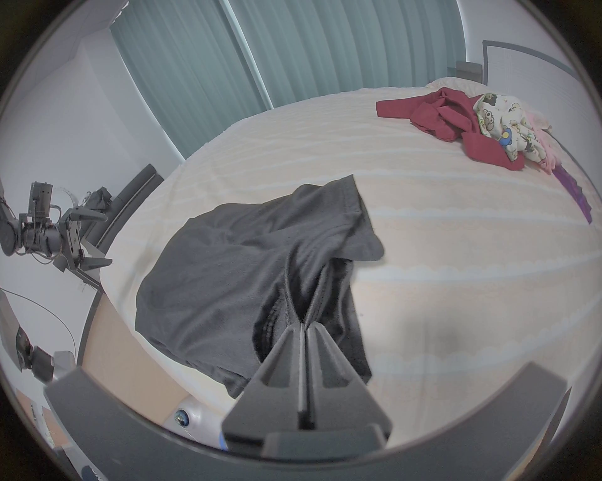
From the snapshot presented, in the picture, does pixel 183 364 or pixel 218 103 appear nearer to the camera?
pixel 183 364

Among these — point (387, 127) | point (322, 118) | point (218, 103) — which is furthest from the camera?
point (218, 103)

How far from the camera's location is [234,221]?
0.654 feet

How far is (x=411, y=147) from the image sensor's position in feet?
0.766

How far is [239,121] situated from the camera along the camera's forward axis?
1.136 meters

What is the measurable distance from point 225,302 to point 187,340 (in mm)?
55

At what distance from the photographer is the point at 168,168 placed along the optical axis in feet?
5.594

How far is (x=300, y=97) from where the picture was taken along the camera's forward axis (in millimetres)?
1149

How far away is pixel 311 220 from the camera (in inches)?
6.42

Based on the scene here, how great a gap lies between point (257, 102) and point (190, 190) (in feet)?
4.705

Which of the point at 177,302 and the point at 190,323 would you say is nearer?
the point at 190,323

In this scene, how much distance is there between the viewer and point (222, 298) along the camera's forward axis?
132mm

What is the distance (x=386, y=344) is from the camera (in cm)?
10.0

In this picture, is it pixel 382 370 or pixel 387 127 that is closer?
pixel 382 370

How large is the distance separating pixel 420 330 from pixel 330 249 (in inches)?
3.83

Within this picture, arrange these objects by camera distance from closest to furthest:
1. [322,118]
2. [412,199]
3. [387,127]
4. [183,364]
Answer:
1. [183,364]
2. [412,199]
3. [387,127]
4. [322,118]

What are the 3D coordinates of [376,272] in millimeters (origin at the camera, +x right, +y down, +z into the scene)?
(69, 29, 136)

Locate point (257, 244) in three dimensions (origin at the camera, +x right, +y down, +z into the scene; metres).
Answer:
(-0.044, 0.004, 0.163)

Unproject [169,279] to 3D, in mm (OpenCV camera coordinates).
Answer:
(-170, 50, 173)

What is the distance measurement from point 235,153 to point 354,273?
1.766ft

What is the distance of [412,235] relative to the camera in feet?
0.481

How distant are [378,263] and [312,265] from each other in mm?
66

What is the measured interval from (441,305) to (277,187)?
266 millimetres
